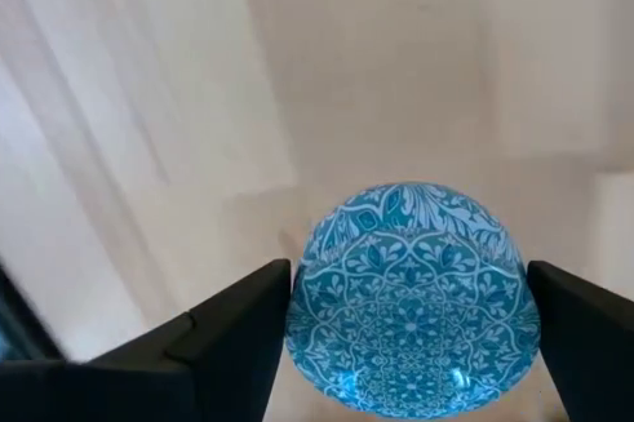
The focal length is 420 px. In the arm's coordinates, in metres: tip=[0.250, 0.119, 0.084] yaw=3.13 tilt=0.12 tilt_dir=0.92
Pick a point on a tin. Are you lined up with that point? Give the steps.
Tin: at (411, 302)
Spot straight below the gripper: (414, 279)
Gap right in the image ≈ -0.001 m
Gap up in the image ≈ 0.005 m (measured parallel to the ground, though from here the point appears below the landing spot)
Image right, in the arm's axes = (cos(yaw), sin(yaw)) = (cos(3.13), sin(3.13)) = (-1.000, 0.012)
Image up, in the arm's axes = (-sin(yaw), cos(yaw)) = (-0.012, -1.000)
Move = gap right × image right + gap up × image up = -0.001 × (-1.000, 0.012) + 0.005 × (-0.012, -1.000) = (0.001, -0.005) m
New position = tip + move = (0.250, 0.119) + (0.001, -0.005) = (0.251, 0.114) m
Length of the move = √(0.001² + (-0.005)²) = 0.005 m
Lined up (within 0.02 m)? 0.005 < 0.02, so yes
